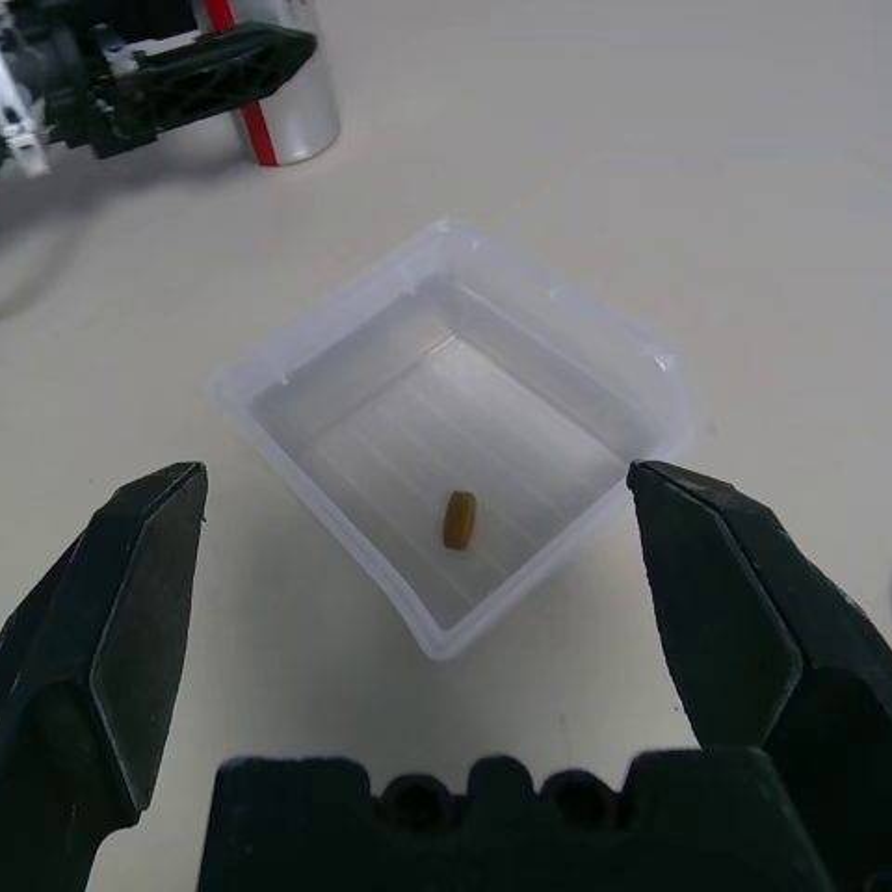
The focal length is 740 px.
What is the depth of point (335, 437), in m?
0.28
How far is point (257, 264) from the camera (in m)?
0.37
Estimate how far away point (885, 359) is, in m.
0.26
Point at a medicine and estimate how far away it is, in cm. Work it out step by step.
Position in the image: (459, 519)
Endpoints: (456, 548), (461, 491)
Apparent span = √((461 − 456)² + (548 − 491)²) = 57 px
Actual span ≈ 1.9 cm
Distance = focal length × actual span ÷ apparent span = 740 × 1.9 ÷ 57 = 24.7 cm
